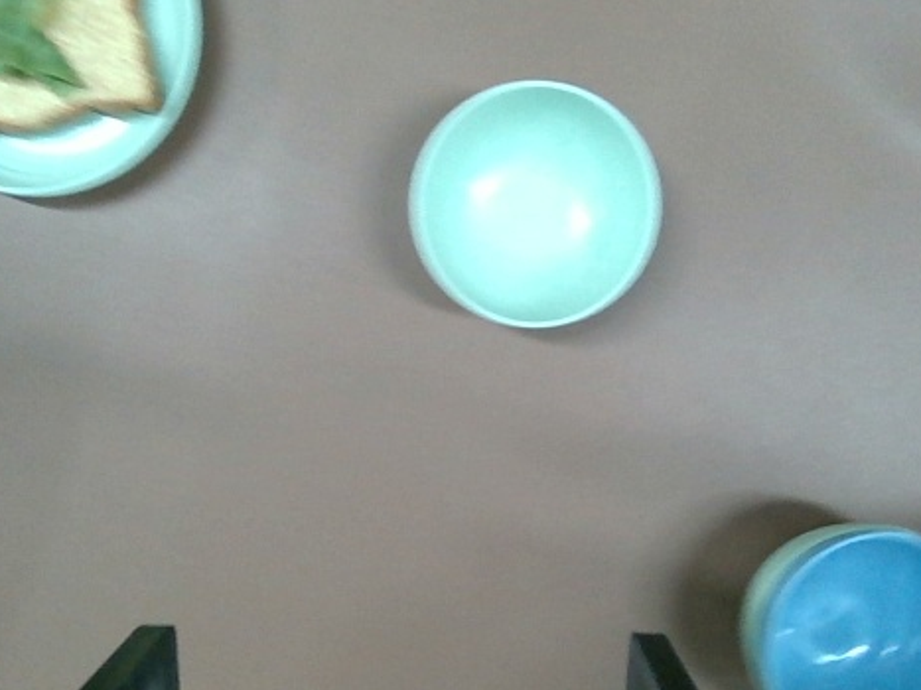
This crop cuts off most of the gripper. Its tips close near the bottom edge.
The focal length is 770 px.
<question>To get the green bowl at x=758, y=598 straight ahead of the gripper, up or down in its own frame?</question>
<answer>down</answer>
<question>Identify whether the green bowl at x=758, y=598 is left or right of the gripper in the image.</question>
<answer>right</answer>
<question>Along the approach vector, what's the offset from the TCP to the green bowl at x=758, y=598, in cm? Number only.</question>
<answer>27.8</answer>
